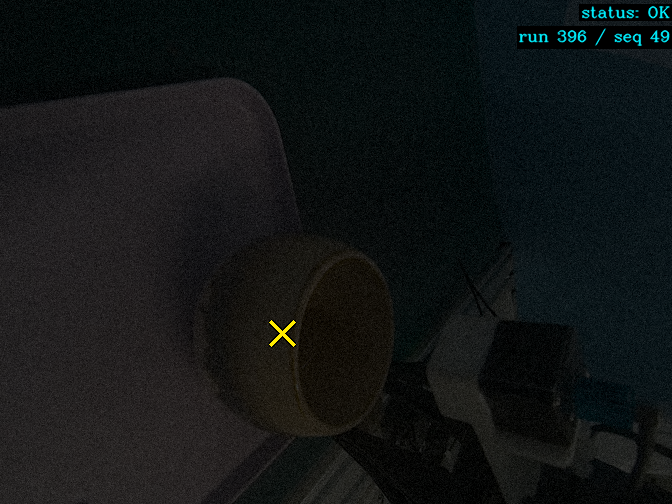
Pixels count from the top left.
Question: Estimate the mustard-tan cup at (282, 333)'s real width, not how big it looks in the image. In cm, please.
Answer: 10.9 cm.

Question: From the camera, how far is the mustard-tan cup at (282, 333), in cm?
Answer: 17.7 cm.

